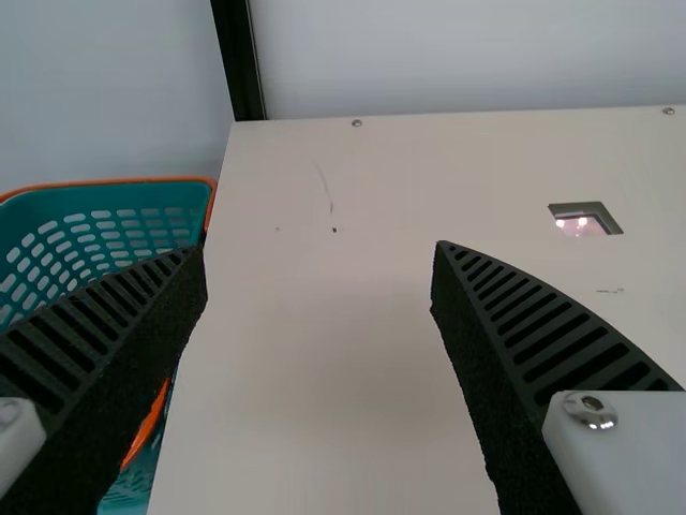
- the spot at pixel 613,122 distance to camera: 56 cm.
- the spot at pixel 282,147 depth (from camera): 52 cm.
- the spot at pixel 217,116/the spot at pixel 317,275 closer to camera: The spot at pixel 317,275.
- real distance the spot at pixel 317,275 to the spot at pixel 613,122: 47 cm.
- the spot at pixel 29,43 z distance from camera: 52 cm.
